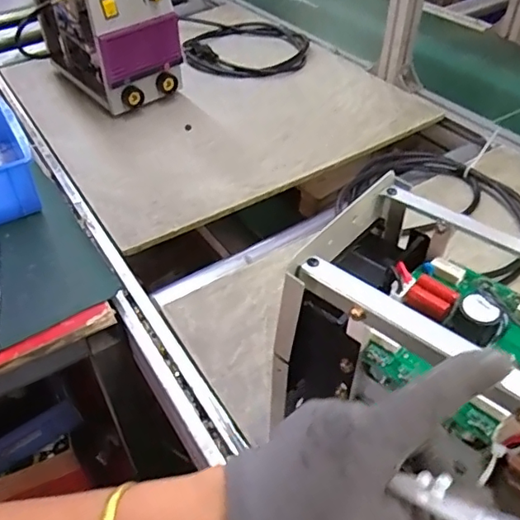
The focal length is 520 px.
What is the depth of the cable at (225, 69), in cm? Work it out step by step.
Endpoints: (182, 45), (307, 54)
True size ≈ 27.1 cm
Size in pixels = √((307 - 182)² + (54 - 45)²) = 125 px
Depth = focal length · true size / size in pixels = 520 · 27.1 / 125 = 112.7 cm
